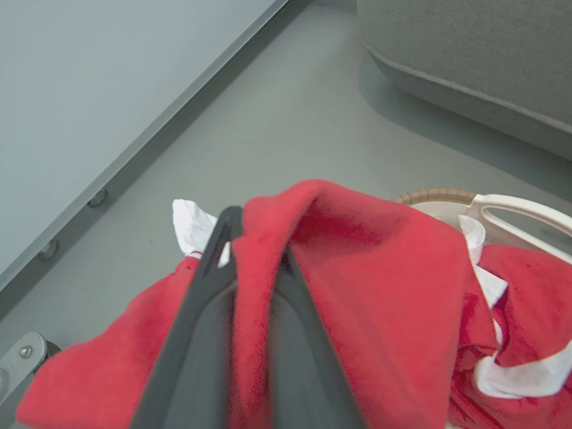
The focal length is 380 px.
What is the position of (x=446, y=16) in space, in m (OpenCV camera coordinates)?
(0.156, -0.193, 0.376)

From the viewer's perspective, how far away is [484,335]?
0.234m

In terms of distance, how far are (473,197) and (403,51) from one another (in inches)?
8.08

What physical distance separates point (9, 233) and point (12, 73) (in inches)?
8.42

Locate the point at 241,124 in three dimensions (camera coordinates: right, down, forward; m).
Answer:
(-0.073, -0.153, 0.629)

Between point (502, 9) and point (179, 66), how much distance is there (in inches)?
16.07

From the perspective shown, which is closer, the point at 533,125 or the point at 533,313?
the point at 533,313

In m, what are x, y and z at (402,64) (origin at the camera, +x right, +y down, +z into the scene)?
(0.138, -0.180, 0.462)

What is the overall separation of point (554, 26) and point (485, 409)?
0.994ft

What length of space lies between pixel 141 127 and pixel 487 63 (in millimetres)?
447

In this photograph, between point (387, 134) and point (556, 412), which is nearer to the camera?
point (556, 412)

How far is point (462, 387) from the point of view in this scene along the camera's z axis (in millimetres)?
274

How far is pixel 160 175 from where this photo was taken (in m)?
0.614

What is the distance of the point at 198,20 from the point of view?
53.4 cm

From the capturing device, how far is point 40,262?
0.581 m

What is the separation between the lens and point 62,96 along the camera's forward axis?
0.430m

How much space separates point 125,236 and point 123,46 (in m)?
0.281

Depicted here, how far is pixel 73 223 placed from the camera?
0.605 metres

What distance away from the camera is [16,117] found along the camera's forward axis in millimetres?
399

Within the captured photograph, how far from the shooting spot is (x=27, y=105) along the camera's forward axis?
0.402 metres

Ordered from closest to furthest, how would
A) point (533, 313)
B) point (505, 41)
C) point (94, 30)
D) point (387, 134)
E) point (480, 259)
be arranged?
point (533, 313) → point (480, 259) → point (505, 41) → point (94, 30) → point (387, 134)

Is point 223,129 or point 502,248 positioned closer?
point 502,248

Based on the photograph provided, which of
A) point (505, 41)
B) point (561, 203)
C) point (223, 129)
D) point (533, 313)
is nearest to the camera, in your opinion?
point (533, 313)
